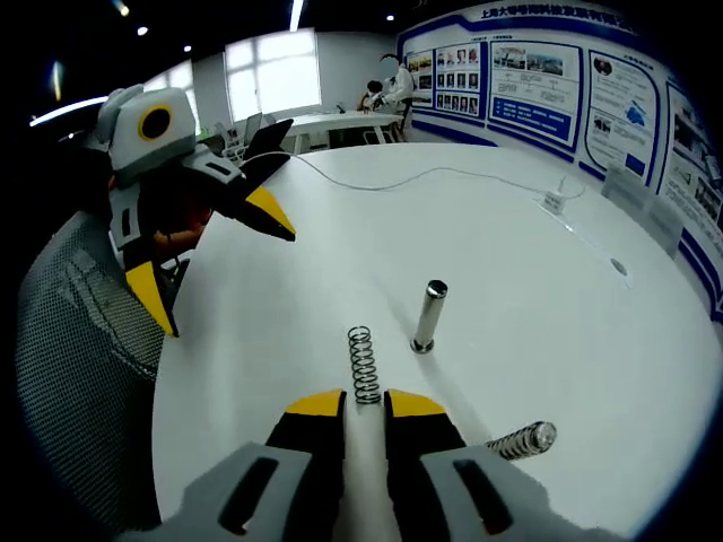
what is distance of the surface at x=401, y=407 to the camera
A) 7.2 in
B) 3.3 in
B

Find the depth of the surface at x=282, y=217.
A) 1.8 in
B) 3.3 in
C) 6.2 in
C

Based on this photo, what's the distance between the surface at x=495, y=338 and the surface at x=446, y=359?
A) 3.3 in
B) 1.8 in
B

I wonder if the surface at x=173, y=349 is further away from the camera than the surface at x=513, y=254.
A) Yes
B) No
B

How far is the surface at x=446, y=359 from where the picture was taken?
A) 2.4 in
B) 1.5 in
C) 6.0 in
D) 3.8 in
C

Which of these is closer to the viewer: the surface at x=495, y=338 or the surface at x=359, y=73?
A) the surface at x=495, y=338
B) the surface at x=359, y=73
A

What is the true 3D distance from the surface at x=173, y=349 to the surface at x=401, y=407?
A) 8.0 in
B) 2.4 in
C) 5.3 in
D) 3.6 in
A

